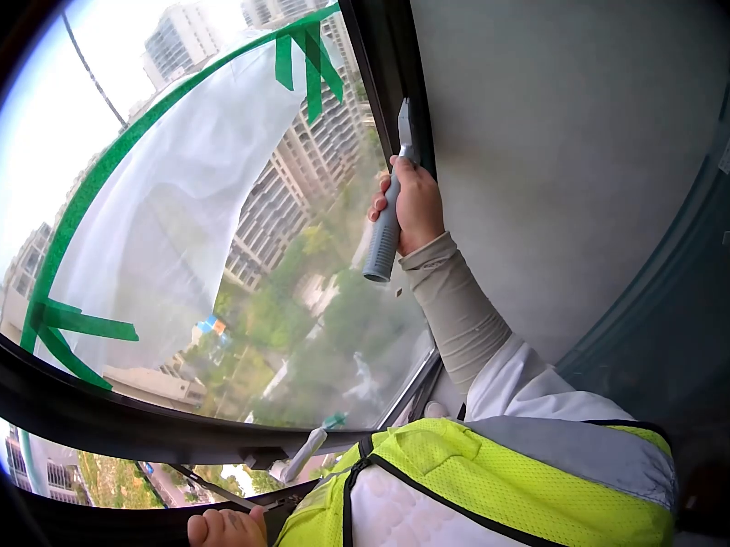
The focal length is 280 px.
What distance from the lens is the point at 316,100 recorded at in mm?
260

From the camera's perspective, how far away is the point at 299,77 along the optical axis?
23.6 cm

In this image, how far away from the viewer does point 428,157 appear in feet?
1.274

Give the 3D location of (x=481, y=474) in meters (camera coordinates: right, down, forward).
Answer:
(0.084, 0.151, 0.157)

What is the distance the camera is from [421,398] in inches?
46.11

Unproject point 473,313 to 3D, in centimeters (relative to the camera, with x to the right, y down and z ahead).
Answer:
(10.8, 4.0, 26.7)

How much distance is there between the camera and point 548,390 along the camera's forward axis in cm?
21.8

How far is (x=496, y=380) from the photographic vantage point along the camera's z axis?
250mm

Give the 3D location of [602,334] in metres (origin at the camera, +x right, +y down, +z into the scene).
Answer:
(0.439, 0.110, 0.375)

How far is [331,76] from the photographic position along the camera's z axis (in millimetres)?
256

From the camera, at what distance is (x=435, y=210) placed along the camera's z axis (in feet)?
0.911

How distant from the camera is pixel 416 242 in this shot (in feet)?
0.899
